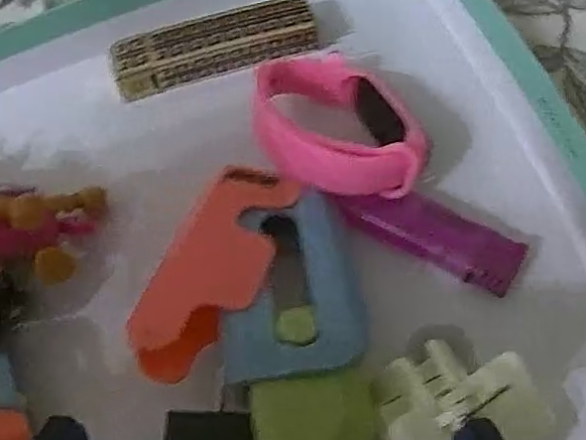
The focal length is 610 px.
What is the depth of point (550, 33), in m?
0.227
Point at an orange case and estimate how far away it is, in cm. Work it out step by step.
Pixel: (216, 262)
Endpoints: (151, 379), (268, 172)
Span in the image = sqrt((268 - 151)**2 + (379 - 172)**2) = 238 px
True span ~ 7.0 cm
Depth = focal length * true span / span in the image = 610 * 7.0 / 238 = 17.9 cm
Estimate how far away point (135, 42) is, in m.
0.221
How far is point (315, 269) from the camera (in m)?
0.164
